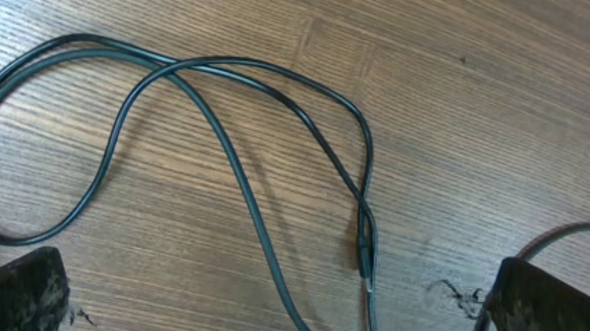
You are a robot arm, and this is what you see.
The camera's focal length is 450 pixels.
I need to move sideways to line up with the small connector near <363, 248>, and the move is 41 millimeters to the right.
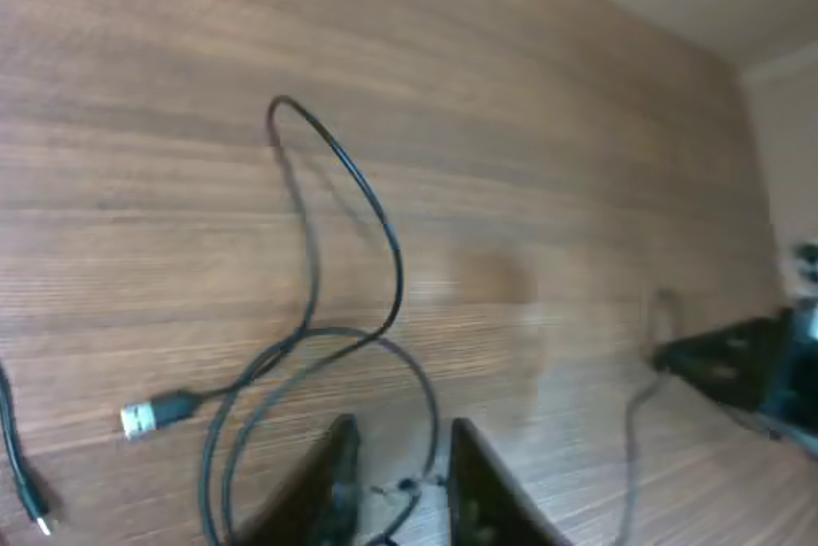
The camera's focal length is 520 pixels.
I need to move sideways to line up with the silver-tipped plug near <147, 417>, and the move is 126 millimeters to the left.
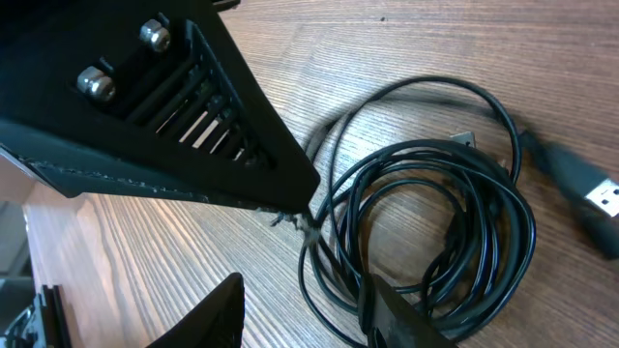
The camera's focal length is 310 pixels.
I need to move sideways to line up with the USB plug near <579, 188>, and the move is 125 millimeters to the right.
